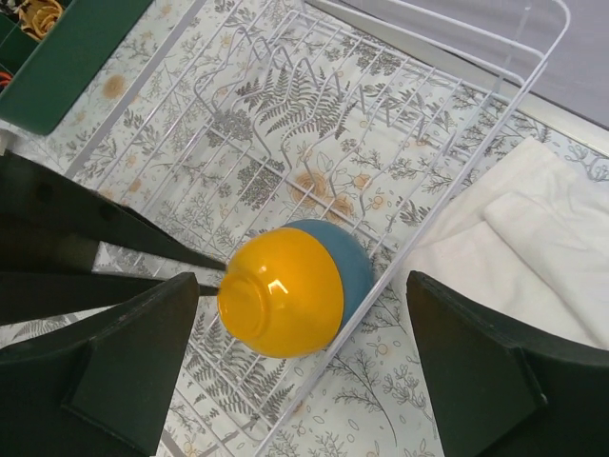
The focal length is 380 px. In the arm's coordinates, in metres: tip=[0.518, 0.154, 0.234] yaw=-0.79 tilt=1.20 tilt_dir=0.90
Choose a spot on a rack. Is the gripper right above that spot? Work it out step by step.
Rack: at (257, 133)
Going straight down, the gripper lands at: (373, 321)
Offset right in the image ≈ -0.124 m
Offset up in the image ≈ 0.217 m
Image right, in the arm's axes = (cos(yaw), sin(yaw)) = (cos(-0.79), sin(-0.79)) = (0.704, -0.710)
Image up, in the arm's axes = (-sin(yaw), cos(yaw)) = (0.710, 0.704)
Move = offset right * image right + offset up * image up = -0.124 * (0.704, -0.710) + 0.217 * (0.710, 0.704) = (0.067, 0.241) m
Target = tip + move = (0.518, 0.154) + (0.067, 0.241) = (0.585, 0.395) m
Distance to move = sqrt(0.067^2 + 0.241^2) = 0.250 m
Lined up (within 0.02 m)? 0.250 >= 0.02, so no
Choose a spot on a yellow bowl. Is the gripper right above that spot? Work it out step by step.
Yellow bowl: at (280, 297)
Going straight down, the gripper lands at: (373, 321)
Offset right in the image ≈ -0.054 m
Offset up in the image ≈ 0.011 m
Image right, in the arm's axes = (cos(yaw), sin(yaw)) = (cos(-0.79), sin(-0.79)) = (0.704, -0.710)
Image up, in the arm's axes = (-sin(yaw), cos(yaw)) = (0.710, 0.704)
Move = offset right * image right + offset up * image up = -0.054 * (0.704, -0.710) + 0.011 * (0.710, 0.704) = (-0.030, 0.046) m
Target = tip + move = (0.518, 0.154) + (-0.030, 0.046) = (0.488, 0.200) m
Distance to move = sqrt((-0.030)^2 + 0.046^2) = 0.055 m
Lined up (within 0.02 m)? 0.055 >= 0.02, so no
